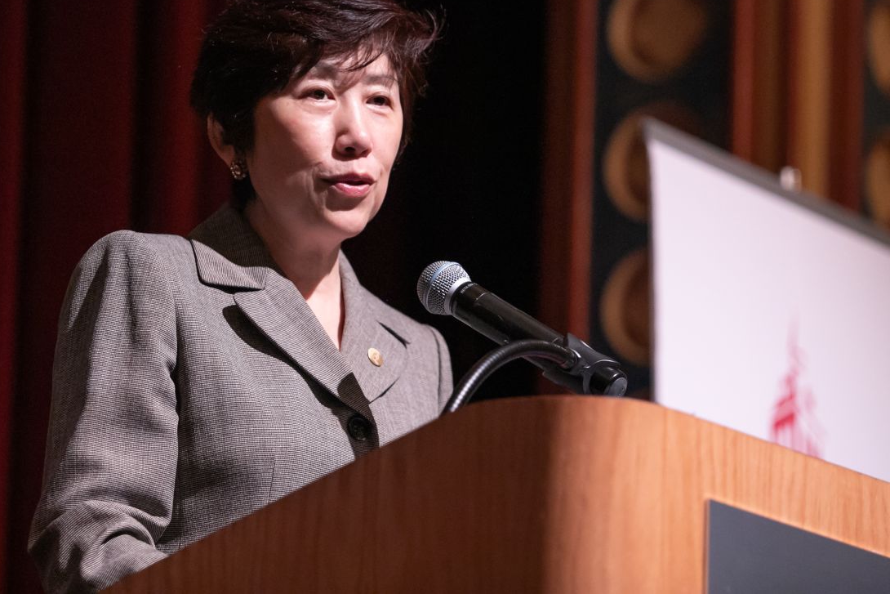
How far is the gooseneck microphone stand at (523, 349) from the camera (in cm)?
575.2
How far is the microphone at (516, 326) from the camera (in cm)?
578.0
